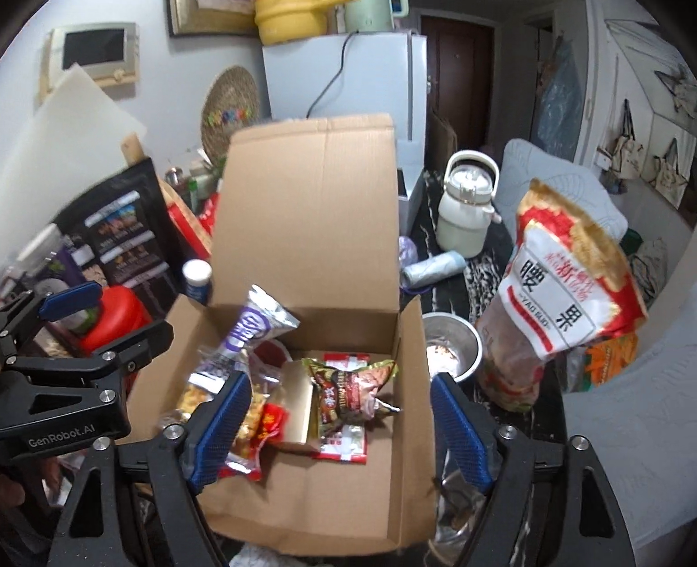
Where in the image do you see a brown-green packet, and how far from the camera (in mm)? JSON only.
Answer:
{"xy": [347, 390], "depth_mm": 253}

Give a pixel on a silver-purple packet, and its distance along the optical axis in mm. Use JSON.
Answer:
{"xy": [252, 326], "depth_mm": 265}

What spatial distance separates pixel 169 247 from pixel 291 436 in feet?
0.888

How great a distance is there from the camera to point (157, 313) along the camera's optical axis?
0.324 metres

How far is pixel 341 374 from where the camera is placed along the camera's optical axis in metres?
0.264

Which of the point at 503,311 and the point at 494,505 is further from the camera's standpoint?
the point at 503,311

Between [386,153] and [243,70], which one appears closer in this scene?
[386,153]

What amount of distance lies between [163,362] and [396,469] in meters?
0.258

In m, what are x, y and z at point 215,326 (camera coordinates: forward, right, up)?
(0.330, -0.174, -0.054)

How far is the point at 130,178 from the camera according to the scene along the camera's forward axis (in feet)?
0.779

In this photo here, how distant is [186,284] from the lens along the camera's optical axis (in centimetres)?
29.3

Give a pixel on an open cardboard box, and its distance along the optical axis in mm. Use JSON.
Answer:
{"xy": [302, 207], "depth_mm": 314}

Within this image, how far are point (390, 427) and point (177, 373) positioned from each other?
24.5 centimetres

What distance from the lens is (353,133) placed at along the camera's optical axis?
320 mm

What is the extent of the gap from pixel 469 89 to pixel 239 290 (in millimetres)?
3748

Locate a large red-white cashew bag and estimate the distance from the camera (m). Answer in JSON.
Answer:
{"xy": [568, 297], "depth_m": 0.194}

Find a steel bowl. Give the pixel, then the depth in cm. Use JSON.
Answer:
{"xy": [450, 351], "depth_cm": 34.5}

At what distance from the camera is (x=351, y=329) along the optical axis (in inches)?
12.71

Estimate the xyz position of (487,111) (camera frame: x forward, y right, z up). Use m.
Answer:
(2.729, 1.789, 2.224)

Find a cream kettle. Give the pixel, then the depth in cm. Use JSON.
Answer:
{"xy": [466, 212], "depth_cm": 42.5}

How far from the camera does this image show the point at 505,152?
604 millimetres

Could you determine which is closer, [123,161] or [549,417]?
[123,161]

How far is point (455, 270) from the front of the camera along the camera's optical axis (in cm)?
44.6
